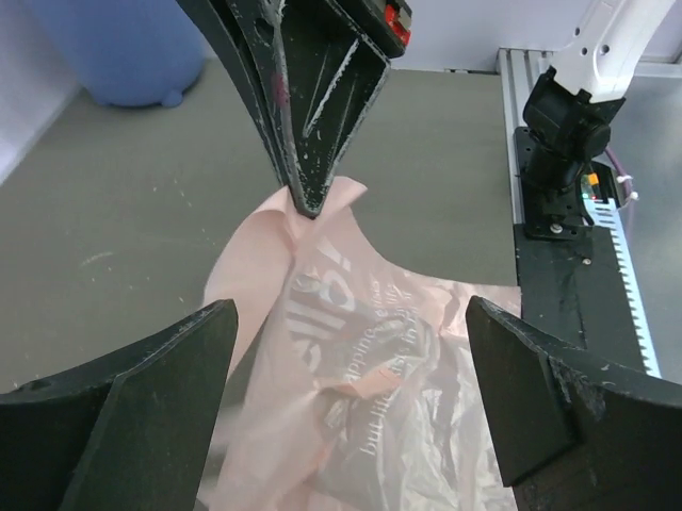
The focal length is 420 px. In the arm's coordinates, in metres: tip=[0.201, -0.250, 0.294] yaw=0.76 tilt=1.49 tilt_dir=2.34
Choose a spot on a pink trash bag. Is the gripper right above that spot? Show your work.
Pink trash bag: pixel (360, 417)
Where the gripper would land: (371, 455)
Offset right in the picture ≈ -0.009 m
Offset up in the picture ≈ 0.032 m
Picture right, in the arm's axes = (cos(yaw), sin(yaw)) = (cos(0.76), sin(0.76)) = (0.725, 0.689)
Picture up, in the arm's axes = (-sin(yaw), cos(yaw)) = (-0.689, 0.725)
Move = offset right × picture right + offset up × picture up = -0.009 × (0.725, 0.689) + 0.032 × (-0.689, 0.725) = (-0.029, 0.017) m
New position = tip + move = (0.201, -0.250) + (-0.029, 0.017) = (0.172, -0.233) m
Length of the move = √((-0.029)² + 0.017²) = 0.034 m
Lined up (within 0.02 m)? 0.034 ≥ 0.02, so no
